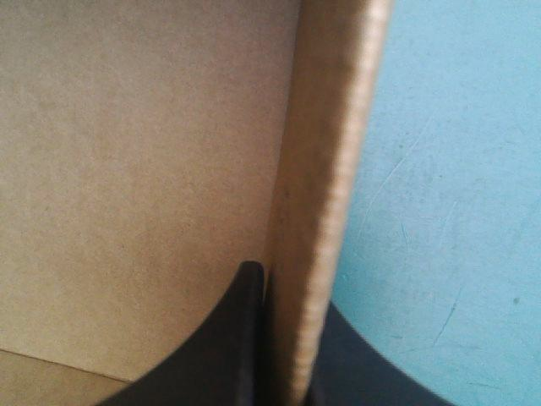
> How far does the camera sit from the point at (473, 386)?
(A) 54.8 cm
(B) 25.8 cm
(B) 25.8 cm
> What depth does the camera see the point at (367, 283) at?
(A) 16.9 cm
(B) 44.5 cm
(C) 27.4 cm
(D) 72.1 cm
(C) 27.4 cm
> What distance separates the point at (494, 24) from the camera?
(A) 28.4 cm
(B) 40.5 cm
(A) 28.4 cm
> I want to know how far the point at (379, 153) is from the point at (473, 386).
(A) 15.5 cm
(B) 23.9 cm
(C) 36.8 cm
(A) 15.5 cm
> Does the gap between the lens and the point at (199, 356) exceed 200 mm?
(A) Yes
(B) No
(B) No
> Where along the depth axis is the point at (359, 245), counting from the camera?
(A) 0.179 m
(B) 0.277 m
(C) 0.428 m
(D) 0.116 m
(B) 0.277 m
